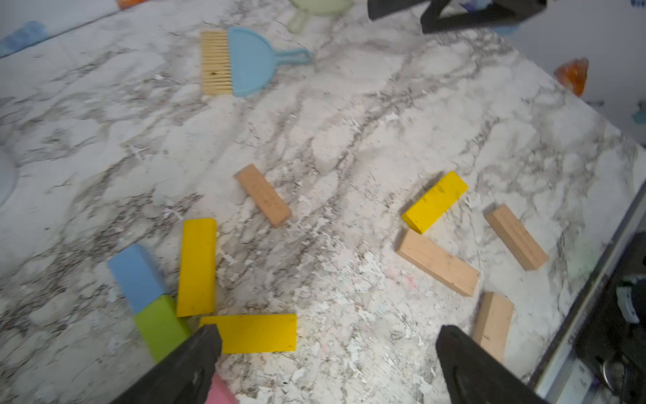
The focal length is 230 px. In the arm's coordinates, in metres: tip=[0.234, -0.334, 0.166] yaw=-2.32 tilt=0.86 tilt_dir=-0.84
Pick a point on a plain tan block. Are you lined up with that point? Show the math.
Plain tan block: pixel (420, 251)
Where the gripper would land if lowered straight down: (312, 315)
Gap right in the picture ~ 0.120 m
Gap up in the picture ~ 0.061 m
Picture right, in the arm's axes = (cos(yaw), sin(yaw)) = (cos(-2.32), sin(-2.32)) = (-0.681, -0.732)
Picture up, in the arm's axes = (-sin(yaw), cos(yaw)) = (0.732, -0.681)
Move = gap right * picture right + gap up * picture up = 0.120 * (-0.681, -0.732) + 0.061 * (0.732, -0.681) = (-0.037, -0.129) m
Target = tip + move = (0.234, -0.334) + (-0.037, -0.129) = (0.197, -0.463) m
Distance to move = sqrt((-0.037)**2 + (-0.129)**2) = 0.134 m
Lined up (within 0.02 m)? 0.134 >= 0.02, so no
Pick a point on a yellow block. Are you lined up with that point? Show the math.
Yellow block: pixel (250, 334)
Where the gripper would land if lowered straight down: (312, 315)
Gap right in the picture ~ -0.059 m
Gap up in the picture ~ -0.014 m
Picture right, in the arm's axes = (cos(yaw), sin(yaw)) = (cos(-2.32), sin(-2.32)) = (-0.681, -0.732)
Picture up, in the arm's axes = (-sin(yaw), cos(yaw)) = (0.732, -0.681)
Move = gap right * picture right + gap up * picture up = -0.059 * (-0.681, -0.732) + (-0.014) * (0.732, -0.681) = (0.030, 0.053) m
Target = tip + move = (0.234, -0.334) + (0.030, 0.053) = (0.264, -0.281) m
Distance to move = sqrt(0.030**2 + 0.053**2) = 0.061 m
Lined up (within 0.02 m)? 0.061 >= 0.02, so no
